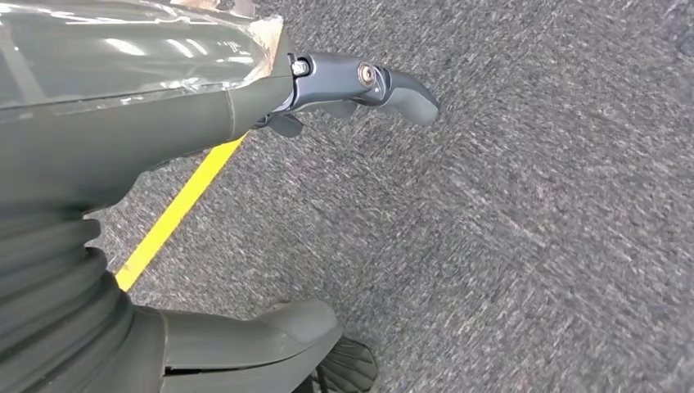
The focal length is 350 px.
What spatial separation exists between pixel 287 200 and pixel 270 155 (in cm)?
8.4

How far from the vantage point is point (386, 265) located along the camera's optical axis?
1.872 ft

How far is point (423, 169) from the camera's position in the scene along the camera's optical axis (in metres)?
0.577

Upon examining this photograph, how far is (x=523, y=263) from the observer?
545 mm

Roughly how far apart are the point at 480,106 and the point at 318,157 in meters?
0.280

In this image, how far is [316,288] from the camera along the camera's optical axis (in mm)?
580

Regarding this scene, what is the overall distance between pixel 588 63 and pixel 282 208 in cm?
55.0

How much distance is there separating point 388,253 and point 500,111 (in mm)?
293

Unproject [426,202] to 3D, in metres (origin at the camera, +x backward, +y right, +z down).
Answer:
(-0.571, 0.127, 0.005)

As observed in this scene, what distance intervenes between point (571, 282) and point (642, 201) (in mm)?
162

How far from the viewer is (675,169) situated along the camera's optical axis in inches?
20.76

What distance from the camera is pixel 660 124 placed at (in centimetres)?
53.7

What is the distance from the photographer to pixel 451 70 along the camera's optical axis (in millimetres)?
585

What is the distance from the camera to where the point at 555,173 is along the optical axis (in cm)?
55.1

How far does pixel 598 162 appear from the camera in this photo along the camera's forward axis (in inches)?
21.37

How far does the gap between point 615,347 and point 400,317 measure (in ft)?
1.039

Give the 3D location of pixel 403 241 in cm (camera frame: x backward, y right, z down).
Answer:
(-57.0, 8.8, 6.7)

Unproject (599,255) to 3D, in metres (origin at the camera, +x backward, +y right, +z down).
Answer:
(-0.531, 0.382, 0.084)
